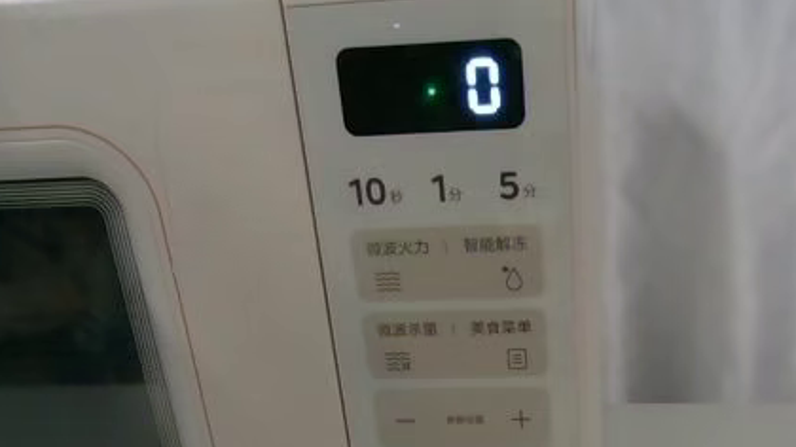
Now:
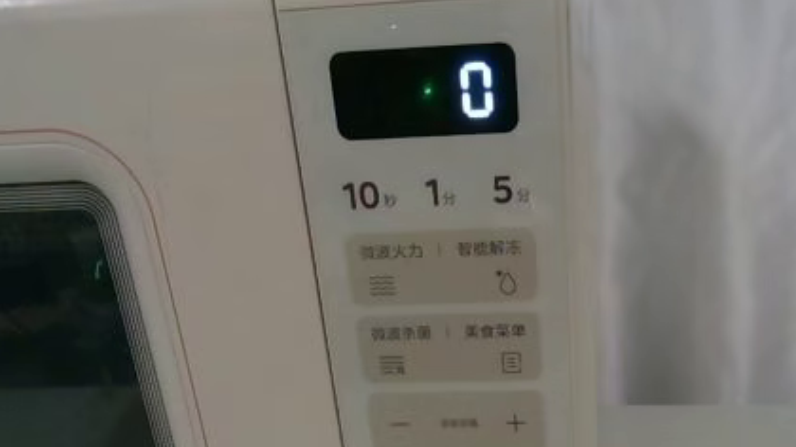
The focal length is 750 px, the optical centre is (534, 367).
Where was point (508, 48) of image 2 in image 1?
[515, 44]
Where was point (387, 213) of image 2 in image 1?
[393, 209]
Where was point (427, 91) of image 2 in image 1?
[433, 87]
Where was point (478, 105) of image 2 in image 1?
[485, 101]
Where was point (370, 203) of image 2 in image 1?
[376, 199]
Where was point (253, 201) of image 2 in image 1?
[259, 198]
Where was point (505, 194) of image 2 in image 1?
[511, 190]
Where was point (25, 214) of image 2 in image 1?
[31, 211]
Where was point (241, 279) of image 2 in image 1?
[247, 275]
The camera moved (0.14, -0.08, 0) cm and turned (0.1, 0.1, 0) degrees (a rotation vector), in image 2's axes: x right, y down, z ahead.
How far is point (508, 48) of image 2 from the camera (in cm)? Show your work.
Match in image 1: (515, 44)
Lens distortion: small
Without the rotation = (515, 44) rotated by (-0.1, -0.1, 0) degrees = (514, 46)
Disparity in x = 514 - 508 = 6 px, too small to triangulate
Depth by eye: about 20.4 cm
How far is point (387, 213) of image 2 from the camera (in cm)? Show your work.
Match in image 1: (393, 209)
Lens distortion: small
Without the rotation = (393, 209) rotated by (-0.1, -0.1, 0) degrees = (392, 210)
Disparity in x = 392 - 387 = 5 px, too small to triangulate
Depth by eye: about 22.3 cm
